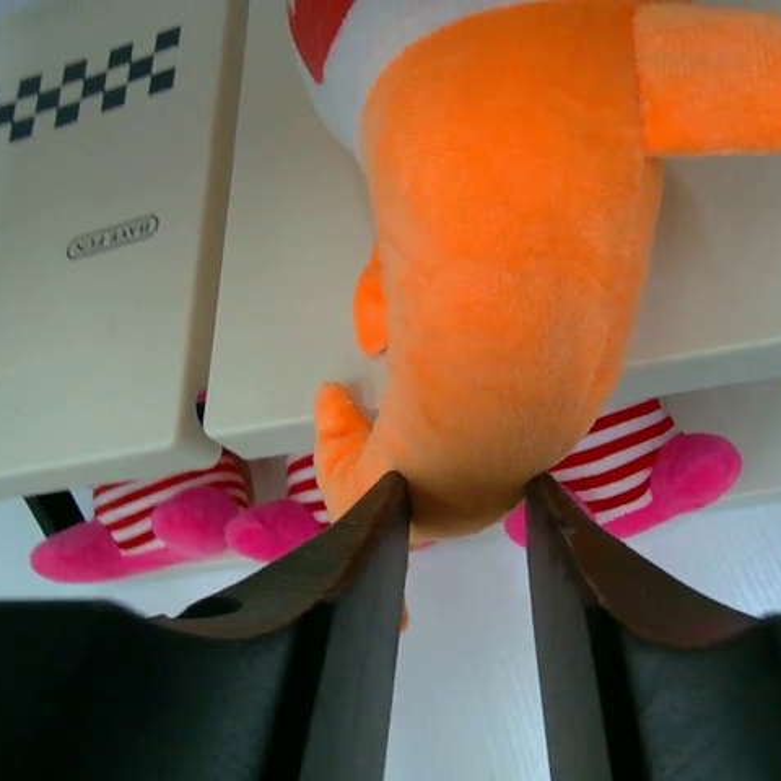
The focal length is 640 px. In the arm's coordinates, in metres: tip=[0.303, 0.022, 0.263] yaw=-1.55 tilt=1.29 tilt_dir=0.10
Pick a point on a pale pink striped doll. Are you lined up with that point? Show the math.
Pale pink striped doll: pixel (640, 472)
Where the gripper would land if it went straight down: (467, 482)
Offset right in the image ≈ 0.039 m
Offset up in the image ≈ 0.048 m
Image right, in the arm's axes = (cos(yaw), sin(yaw)) = (cos(-1.55), sin(-1.55)) = (0.021, -1.000)
Image up, in the arm's axes = (-sin(yaw), cos(yaw)) = (1.000, 0.021)
Move = offset right × image right + offset up × image up = 0.039 × (0.021, -1.000) + 0.048 × (1.000, 0.021) = (0.049, -0.038) m
Target = tip + move = (0.303, 0.022) + (0.049, -0.038) = (0.352, -0.016) m
Length of the move = √(0.049² + (-0.038)²) = 0.062 m
Lined up (within 0.02 m)? 0.062 ≥ 0.02, so no
